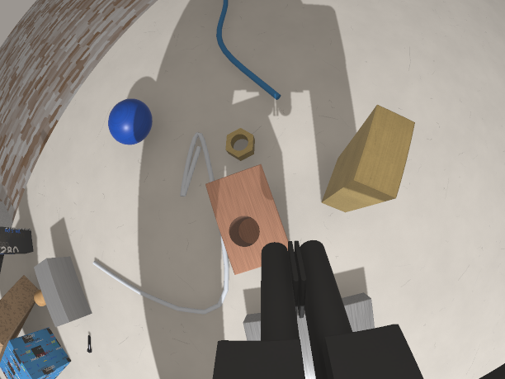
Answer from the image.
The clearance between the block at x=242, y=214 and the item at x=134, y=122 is 10.7 cm.
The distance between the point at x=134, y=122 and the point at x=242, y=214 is 14.9 cm.
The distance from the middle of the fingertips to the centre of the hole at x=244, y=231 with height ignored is 3.3 cm.
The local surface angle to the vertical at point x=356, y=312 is 90°.
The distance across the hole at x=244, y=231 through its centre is 2.0 cm.
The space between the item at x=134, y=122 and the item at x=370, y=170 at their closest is 18.7 cm.
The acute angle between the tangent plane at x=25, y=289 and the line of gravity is 0°.
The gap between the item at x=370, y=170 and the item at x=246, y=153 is 7.7 cm.
